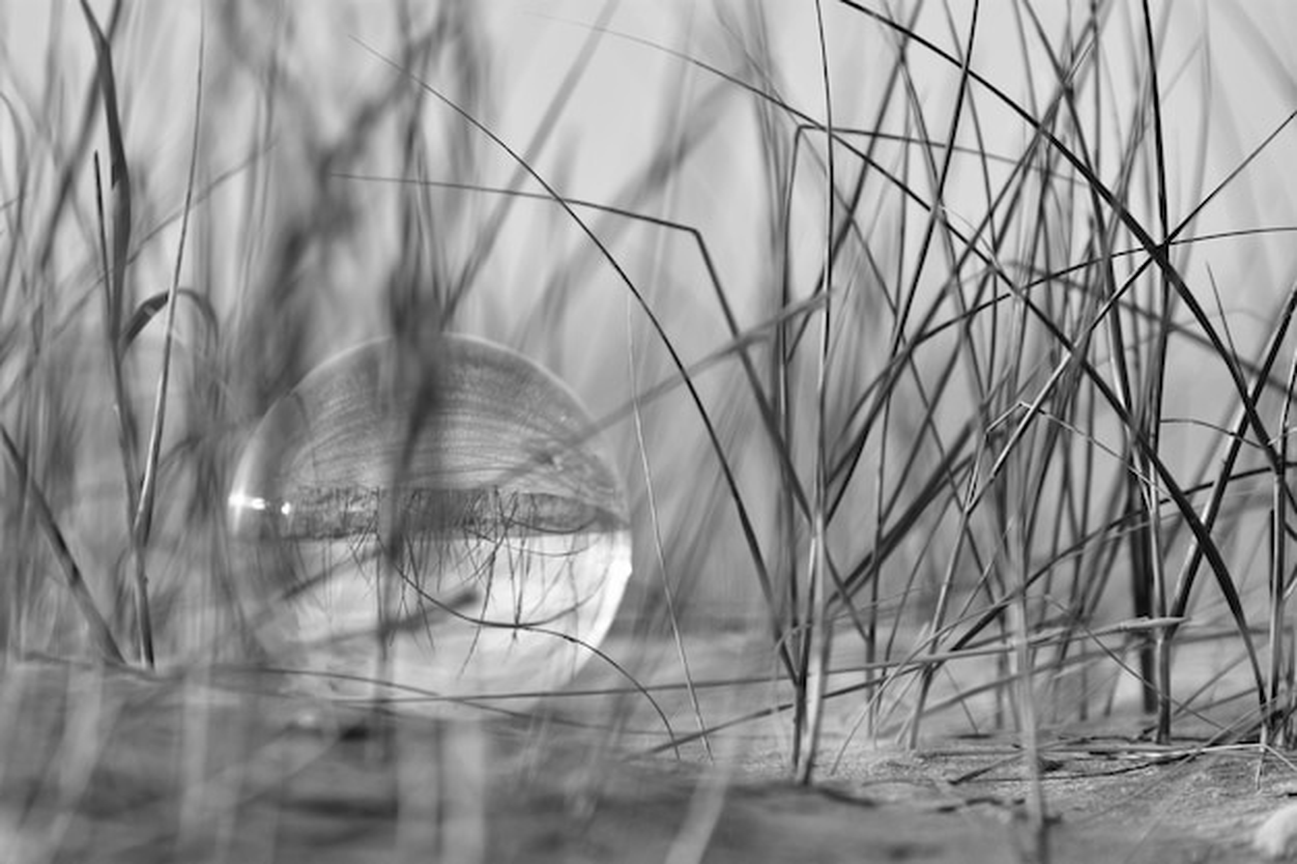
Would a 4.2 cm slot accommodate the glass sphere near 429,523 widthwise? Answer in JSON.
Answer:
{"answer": false}
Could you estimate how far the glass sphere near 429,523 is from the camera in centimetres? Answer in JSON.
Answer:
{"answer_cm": 43.2}
